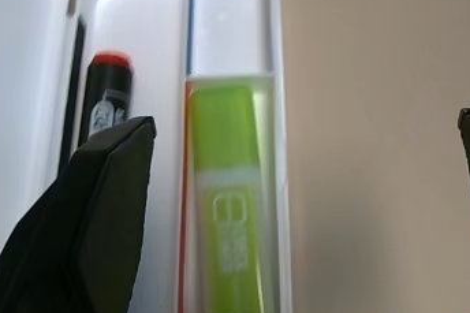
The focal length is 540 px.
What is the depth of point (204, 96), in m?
0.213
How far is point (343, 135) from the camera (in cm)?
21.5
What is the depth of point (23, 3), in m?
0.213
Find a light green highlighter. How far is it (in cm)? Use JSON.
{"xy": [228, 179], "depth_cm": 19.9}
